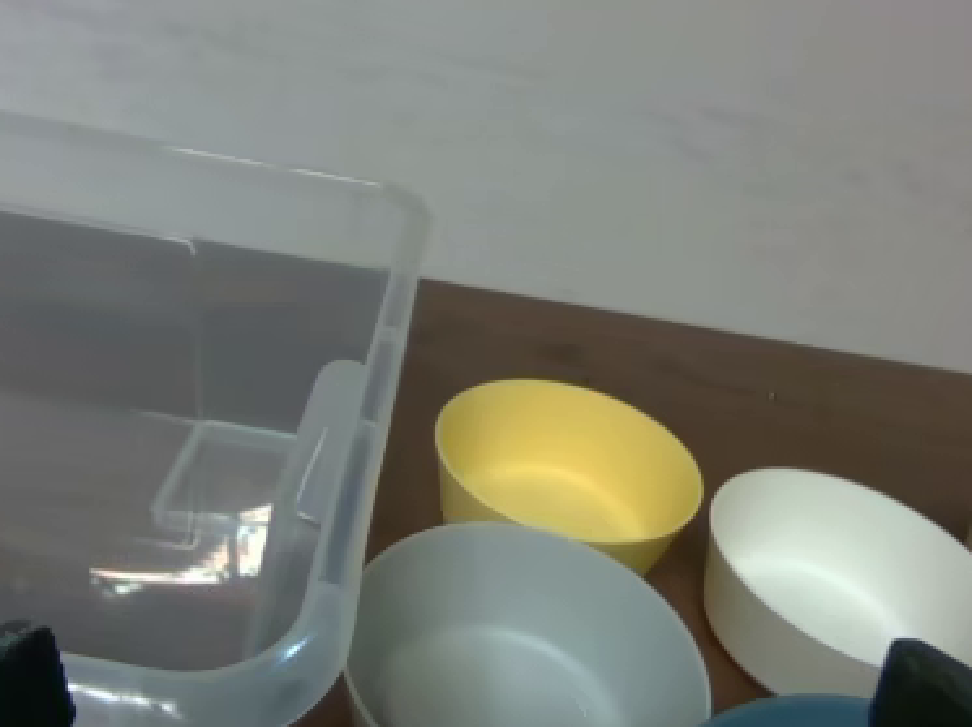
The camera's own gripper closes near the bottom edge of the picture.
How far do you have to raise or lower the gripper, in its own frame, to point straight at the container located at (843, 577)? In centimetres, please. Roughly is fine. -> down 16 centimetres
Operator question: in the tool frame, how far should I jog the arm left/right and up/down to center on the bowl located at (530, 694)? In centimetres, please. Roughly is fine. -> right 3 centimetres and down 15 centimetres
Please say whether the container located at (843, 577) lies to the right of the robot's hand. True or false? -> true
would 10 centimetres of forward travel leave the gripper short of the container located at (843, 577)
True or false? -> true
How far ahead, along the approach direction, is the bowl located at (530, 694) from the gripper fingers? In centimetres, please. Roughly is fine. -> ~16 centimetres
